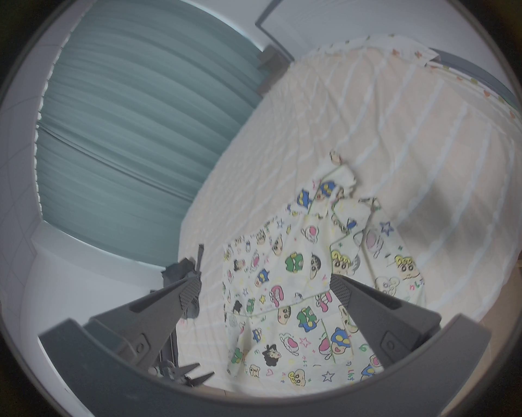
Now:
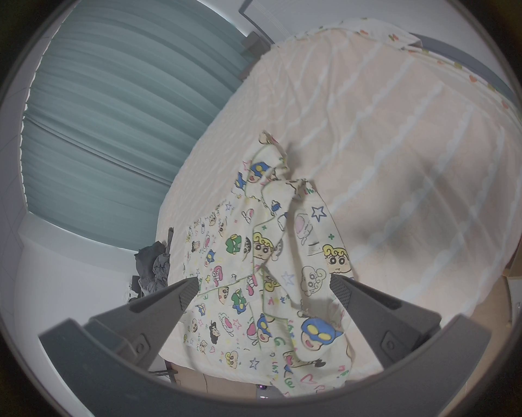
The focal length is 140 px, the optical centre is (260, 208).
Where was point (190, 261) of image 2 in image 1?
[234, 281]
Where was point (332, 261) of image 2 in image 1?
[403, 269]
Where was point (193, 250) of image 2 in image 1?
[236, 269]
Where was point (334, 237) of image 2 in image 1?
[402, 248]
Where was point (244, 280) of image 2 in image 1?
[314, 298]
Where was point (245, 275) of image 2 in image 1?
[315, 293]
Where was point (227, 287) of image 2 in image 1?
[289, 306]
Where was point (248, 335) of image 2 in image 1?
[321, 351]
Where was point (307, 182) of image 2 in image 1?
[375, 199]
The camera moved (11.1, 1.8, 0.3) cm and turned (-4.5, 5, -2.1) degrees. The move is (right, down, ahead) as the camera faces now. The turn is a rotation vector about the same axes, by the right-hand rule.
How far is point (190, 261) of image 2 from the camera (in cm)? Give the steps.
Same point in image 1: (234, 281)
Lens distortion: too large to triangulate
Depth: about 45.8 cm
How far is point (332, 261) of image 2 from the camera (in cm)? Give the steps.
Same point in image 1: (403, 269)
Lens distortion: too large to triangulate
Depth: about 17.2 cm
